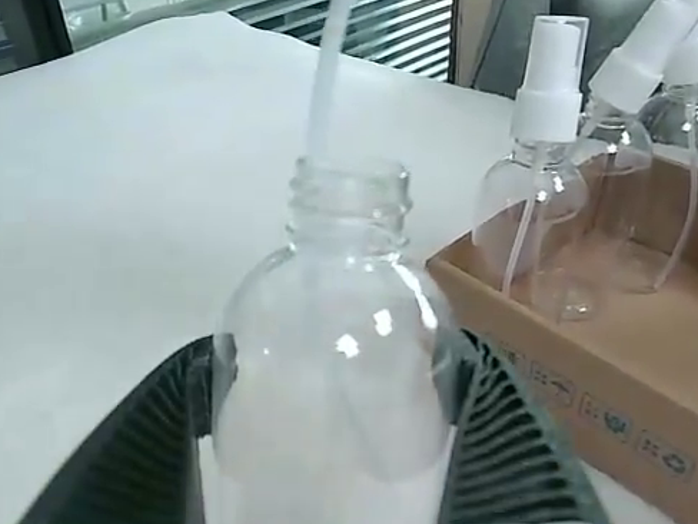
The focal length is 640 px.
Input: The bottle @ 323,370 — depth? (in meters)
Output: Roughly 0.114m.
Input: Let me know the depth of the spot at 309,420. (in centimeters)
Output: Depth: 11.5cm.
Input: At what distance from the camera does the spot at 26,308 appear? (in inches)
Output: 13.9in from the camera.
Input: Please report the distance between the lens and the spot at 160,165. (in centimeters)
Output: It's 49.2cm away.
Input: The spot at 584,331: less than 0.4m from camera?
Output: Yes.
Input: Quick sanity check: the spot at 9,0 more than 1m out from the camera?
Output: No.
